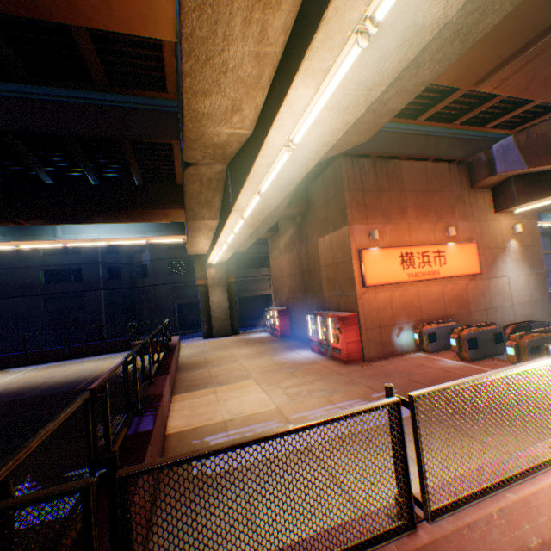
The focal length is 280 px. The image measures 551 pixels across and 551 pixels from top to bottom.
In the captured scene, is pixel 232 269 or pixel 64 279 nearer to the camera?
pixel 232 269

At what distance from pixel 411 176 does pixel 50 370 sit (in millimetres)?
22895

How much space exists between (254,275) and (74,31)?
100 feet

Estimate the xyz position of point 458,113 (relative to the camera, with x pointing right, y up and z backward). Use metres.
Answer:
(7.06, 6.26, -10.62)

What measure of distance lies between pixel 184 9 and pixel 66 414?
4.98 metres

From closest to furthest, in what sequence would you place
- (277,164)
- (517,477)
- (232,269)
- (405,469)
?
1. (405,469)
2. (517,477)
3. (277,164)
4. (232,269)

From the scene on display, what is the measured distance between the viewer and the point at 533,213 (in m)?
15.5

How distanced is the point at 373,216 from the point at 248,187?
6985 mm

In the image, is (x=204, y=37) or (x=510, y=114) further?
(x=510, y=114)

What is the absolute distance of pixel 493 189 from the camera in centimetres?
1446

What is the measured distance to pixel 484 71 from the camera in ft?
20.0

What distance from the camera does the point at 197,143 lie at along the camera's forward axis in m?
6.73

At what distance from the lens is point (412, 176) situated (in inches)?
518

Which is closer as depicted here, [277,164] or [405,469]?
[405,469]

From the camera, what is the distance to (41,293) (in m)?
28.8

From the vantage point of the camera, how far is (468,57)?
566 centimetres

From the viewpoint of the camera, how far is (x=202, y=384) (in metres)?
10.8

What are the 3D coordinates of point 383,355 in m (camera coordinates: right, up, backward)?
(4.63, -3.41, -11.80)

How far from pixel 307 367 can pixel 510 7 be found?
11.0 meters

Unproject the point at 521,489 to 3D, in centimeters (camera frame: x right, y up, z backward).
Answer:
(261, -228, -293)

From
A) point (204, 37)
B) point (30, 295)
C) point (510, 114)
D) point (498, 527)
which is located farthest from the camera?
point (30, 295)

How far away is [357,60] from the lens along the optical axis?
362 centimetres

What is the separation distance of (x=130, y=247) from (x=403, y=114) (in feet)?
108
